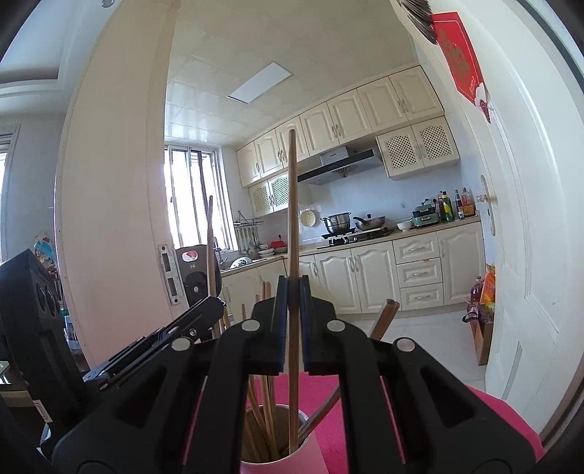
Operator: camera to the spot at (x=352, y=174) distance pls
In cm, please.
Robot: 240 cm
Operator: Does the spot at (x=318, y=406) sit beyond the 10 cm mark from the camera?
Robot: yes
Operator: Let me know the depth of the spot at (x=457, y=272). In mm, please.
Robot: 1462 mm
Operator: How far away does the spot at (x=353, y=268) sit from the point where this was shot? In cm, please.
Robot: 202 cm
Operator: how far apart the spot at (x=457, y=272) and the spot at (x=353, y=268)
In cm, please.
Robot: 96 cm
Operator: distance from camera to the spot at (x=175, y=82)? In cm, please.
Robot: 136 cm
